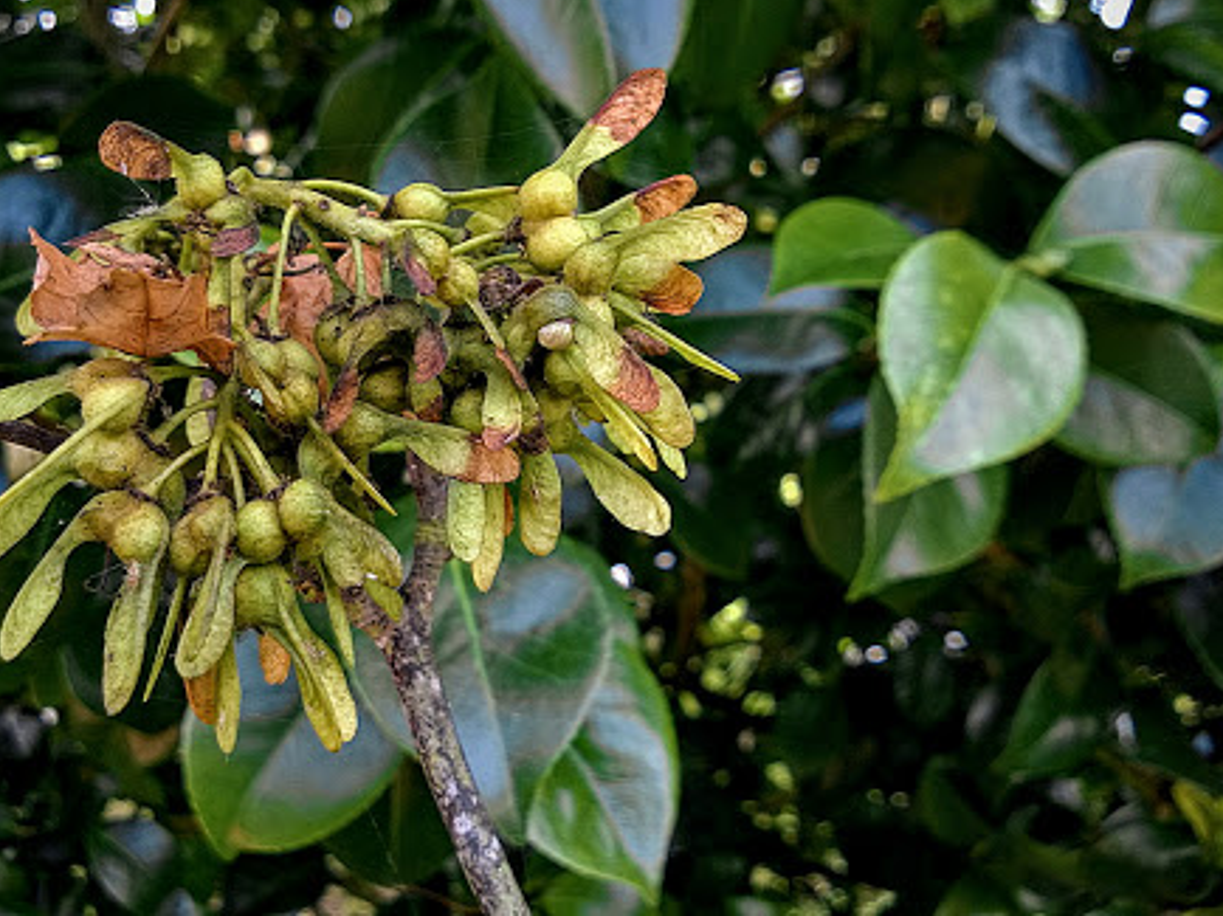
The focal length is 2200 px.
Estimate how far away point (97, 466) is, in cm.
37.5
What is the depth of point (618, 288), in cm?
39.5
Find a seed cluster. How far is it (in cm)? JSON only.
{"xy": [339, 387], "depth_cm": 36.6}
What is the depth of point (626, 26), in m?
0.524
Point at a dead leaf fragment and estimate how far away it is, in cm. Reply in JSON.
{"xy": [125, 302], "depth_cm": 36.7}
